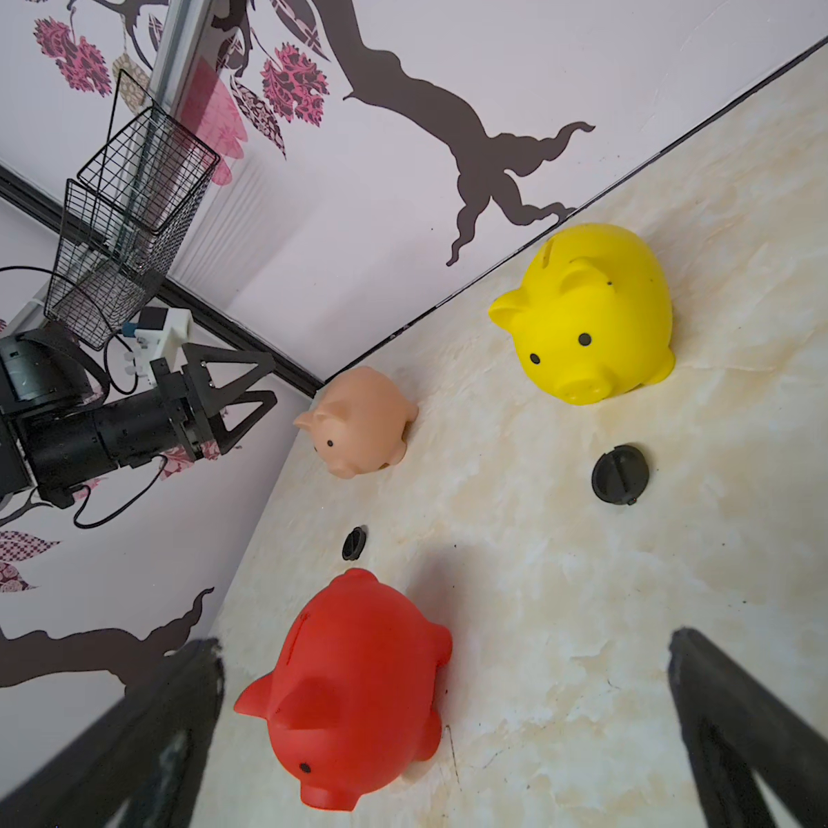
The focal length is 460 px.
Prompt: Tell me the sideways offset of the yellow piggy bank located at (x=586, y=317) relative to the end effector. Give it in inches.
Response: About 3.2 inches right, I think.

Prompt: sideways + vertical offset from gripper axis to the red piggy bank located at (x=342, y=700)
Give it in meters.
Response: It's 0.058 meters left and 0.170 meters down.

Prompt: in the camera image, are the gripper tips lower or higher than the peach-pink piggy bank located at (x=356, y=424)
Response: The gripper tips are lower in the camera image.

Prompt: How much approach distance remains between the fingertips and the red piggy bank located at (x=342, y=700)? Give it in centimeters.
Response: 10.0 centimeters.

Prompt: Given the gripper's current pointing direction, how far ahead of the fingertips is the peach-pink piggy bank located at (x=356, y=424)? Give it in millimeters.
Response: 377 millimeters in the pointing direction.

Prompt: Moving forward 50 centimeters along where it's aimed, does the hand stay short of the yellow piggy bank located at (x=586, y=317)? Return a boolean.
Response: false

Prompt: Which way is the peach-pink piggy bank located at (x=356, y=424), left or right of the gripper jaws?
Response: Going by the photo, left.

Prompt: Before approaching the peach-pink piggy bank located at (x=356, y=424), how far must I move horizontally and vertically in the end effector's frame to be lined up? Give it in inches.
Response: You'd move 3.8 inches left and 6.3 inches down.

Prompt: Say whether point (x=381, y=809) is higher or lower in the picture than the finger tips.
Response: In the picture, point (x=381, y=809) appears lower than the finger tips.

